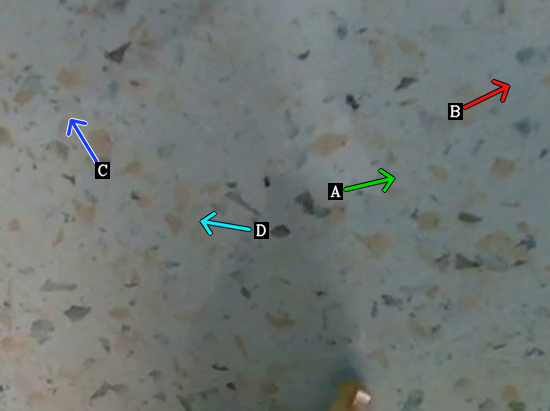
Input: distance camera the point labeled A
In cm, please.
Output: around 7.5 cm
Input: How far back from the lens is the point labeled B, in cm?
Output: around 7.0 cm
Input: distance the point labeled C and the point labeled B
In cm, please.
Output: around 4.9 cm
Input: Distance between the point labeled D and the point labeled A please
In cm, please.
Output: around 2.3 cm
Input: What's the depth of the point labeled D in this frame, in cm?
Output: around 8.2 cm
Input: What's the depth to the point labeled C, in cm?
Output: around 8.4 cm
